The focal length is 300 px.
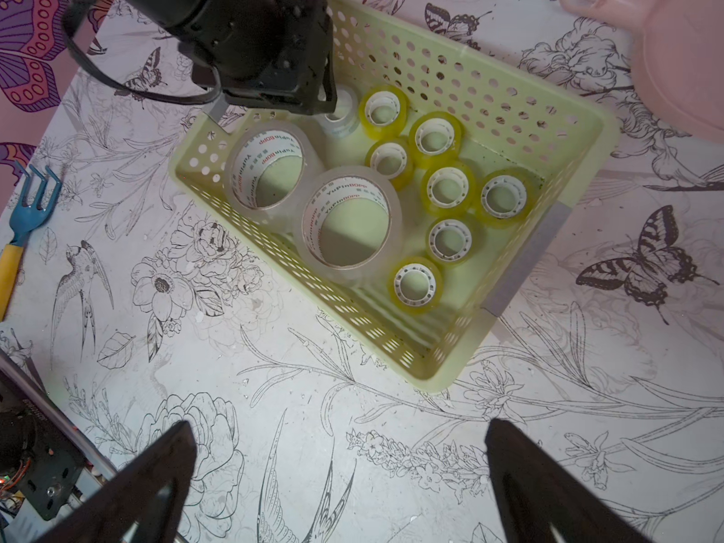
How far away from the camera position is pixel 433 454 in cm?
27.0

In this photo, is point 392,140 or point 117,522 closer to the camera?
point 117,522

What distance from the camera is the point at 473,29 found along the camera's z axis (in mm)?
324

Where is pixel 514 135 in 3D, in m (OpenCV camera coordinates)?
(0.130, -0.109, 0.271)

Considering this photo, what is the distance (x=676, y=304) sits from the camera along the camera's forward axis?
0.837ft

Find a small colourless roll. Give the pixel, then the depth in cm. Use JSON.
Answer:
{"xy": [341, 125], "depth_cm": 32.8}

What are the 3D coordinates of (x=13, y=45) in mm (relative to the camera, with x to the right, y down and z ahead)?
(-521, -314, 414)

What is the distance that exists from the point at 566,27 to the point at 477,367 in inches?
12.33

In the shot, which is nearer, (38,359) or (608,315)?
(608,315)

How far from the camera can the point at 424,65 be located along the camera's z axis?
26.4 cm

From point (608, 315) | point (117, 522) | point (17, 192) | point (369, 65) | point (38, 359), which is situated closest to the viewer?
point (117, 522)

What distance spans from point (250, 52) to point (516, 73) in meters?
0.184

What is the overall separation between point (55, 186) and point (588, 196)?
0.645 meters

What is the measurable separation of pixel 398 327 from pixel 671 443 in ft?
0.691

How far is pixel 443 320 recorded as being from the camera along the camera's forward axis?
28.2cm

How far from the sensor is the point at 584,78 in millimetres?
295

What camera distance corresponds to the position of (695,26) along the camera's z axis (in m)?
0.280

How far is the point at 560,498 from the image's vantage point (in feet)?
0.228
